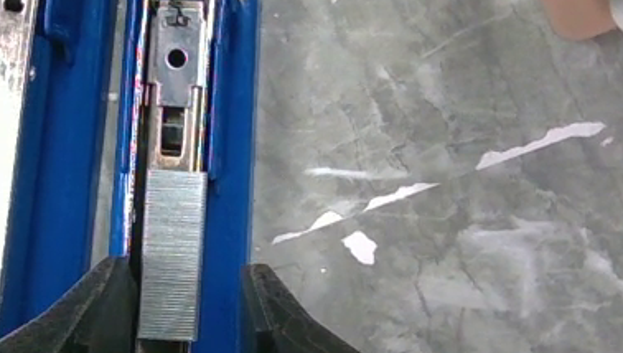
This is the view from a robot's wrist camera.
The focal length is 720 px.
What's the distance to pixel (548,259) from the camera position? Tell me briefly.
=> I'd estimate 0.181 m.
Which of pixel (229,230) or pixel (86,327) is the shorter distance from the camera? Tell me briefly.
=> Pixel (86,327), it seems.
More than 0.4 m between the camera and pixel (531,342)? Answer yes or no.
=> no
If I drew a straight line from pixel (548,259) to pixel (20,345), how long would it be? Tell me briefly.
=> Looks like 0.131 m.
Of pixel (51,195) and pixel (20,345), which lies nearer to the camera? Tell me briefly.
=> It looks like pixel (20,345) is nearer.
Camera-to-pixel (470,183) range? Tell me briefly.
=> Estimated at 0.180 m.
